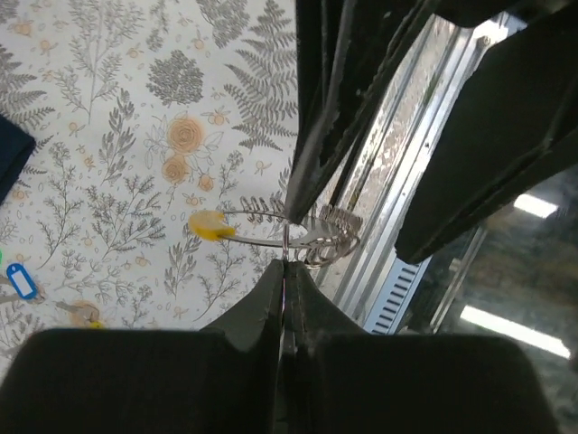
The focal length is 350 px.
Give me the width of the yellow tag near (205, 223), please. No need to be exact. 5 cm.
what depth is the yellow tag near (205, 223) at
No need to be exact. 41 cm.
